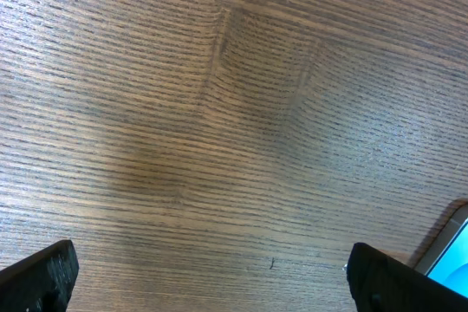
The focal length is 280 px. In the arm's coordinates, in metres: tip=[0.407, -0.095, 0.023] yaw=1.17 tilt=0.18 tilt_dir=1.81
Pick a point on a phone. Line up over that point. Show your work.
Phone: pixel (456, 263)
Where the gripper would land: (203, 204)
Error right in the picture ≈ 0.140 m
Error up in the picture ≈ -0.044 m
Picture right, in the arm's axes = (cos(yaw), sin(yaw)) = (cos(1.17), sin(1.17)) = (0.390, 0.921)
Picture up, in the arm's axes = (-sin(yaw), cos(yaw)) = (-0.921, 0.390)
Move = error right * picture right + error up * picture up = 0.140 * (0.390, 0.921) + (-0.044) * (-0.921, 0.390) = (0.095, 0.112) m
Target = tip + move = (0.407, -0.095) + (0.095, 0.112) = (0.502, 0.017) m
Distance to move = sqrt(0.095^2 + 0.112^2) = 0.147 m
Lined up before moving (within 0.02 m)? 0.147 >= 0.02, so no
